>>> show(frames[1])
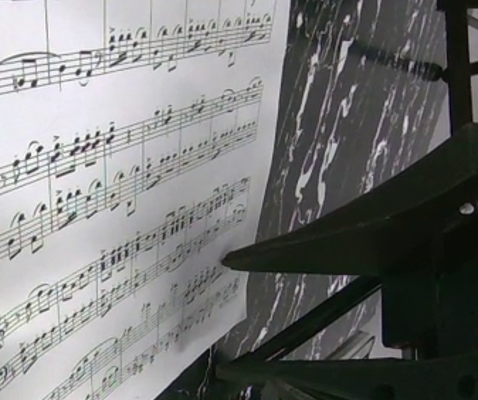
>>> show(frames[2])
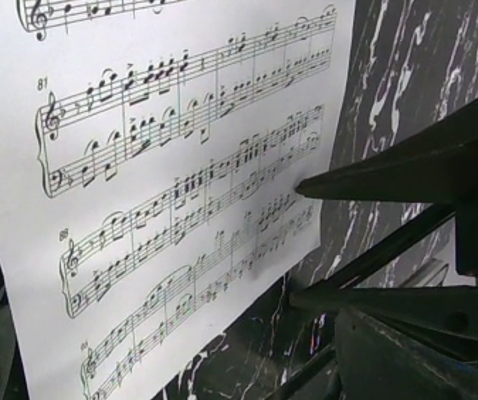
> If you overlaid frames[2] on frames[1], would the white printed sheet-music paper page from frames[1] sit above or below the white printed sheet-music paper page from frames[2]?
Below.
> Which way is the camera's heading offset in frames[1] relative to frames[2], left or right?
Right.
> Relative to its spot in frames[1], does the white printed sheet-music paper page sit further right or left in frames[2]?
Right.
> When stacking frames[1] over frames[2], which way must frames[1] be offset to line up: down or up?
Up.
